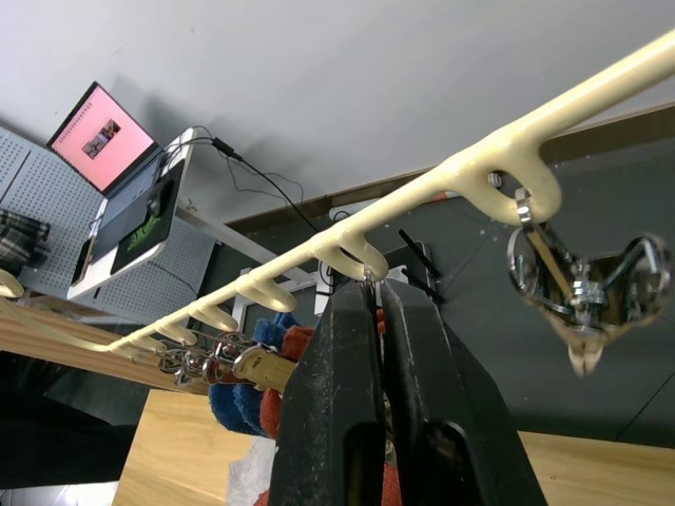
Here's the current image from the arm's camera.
Prompt: In terms of distance to the camera, which is greater: the spot at pixel [671, 377] or the spot at pixel [75, 151]?
Response: spot at pixel [75, 151]

Prompt: Please compute the straight-line distance between the spot at pixel [75, 151] and the spot at pixel [12, 166]. I need it in cm. Number only.
Response: 34.1

Prompt: Need depth of the spot at pixel [480, 194] from the camera. I need it in cm. Number only.
Response: 8.1

Prompt: How much further from the lens than the spot at pixel [574, 466] is the spot at pixel [12, 166]? I need it in cm. Number only.
Response: 113.7

Prompt: So which is further, the spot at pixel [391, 334] or the spot at pixel [426, 276]?
Response: spot at pixel [426, 276]

Prompt: How distant is the spot at pixel [426, 276] from the spot at pixel [480, 194]? I need it in cm. Number only.
Response: 102.8

